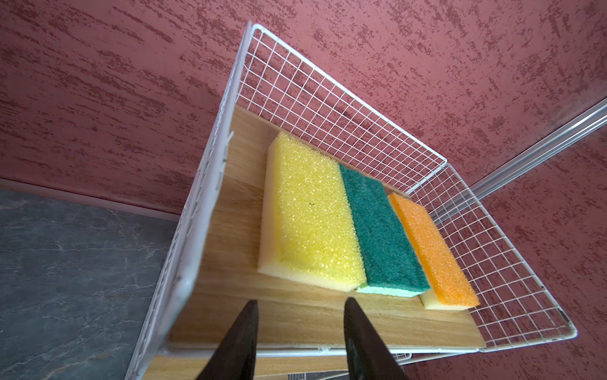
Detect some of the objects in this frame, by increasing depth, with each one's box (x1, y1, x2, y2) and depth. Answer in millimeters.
yellow sponge: [258, 132, 366, 291], 135 mm
green sponge: [340, 164, 430, 297], 168 mm
yellow sponge: [389, 193, 479, 310], 198 mm

